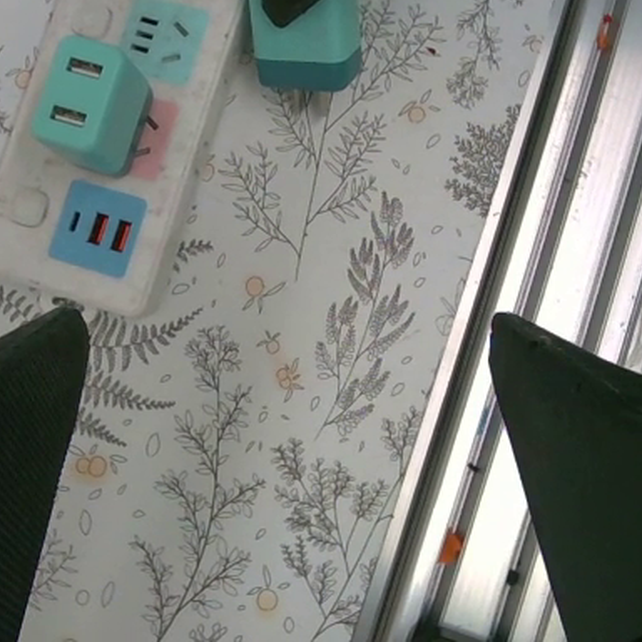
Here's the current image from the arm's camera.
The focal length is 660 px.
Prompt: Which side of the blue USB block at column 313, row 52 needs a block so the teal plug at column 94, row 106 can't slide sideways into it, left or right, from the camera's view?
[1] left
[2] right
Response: 1

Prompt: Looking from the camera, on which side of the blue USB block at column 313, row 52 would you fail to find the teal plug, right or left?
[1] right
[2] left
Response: 1

